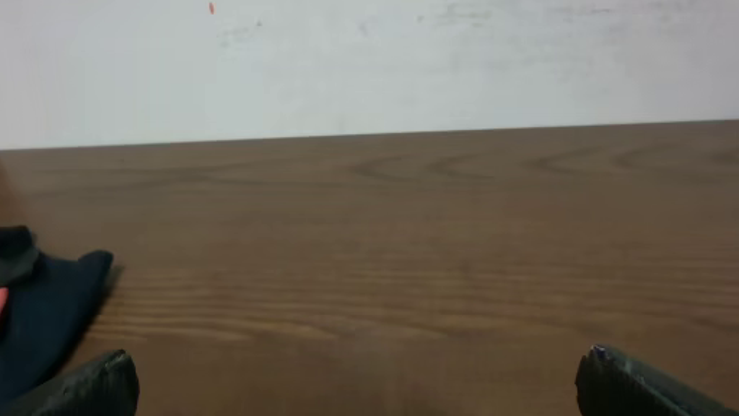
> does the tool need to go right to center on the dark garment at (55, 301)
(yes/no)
No.
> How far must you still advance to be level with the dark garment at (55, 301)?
19.6 cm.
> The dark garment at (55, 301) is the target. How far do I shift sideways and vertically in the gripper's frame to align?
Left by 21.6 cm and down by 13.4 cm.
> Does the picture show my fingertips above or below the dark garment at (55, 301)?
Below.
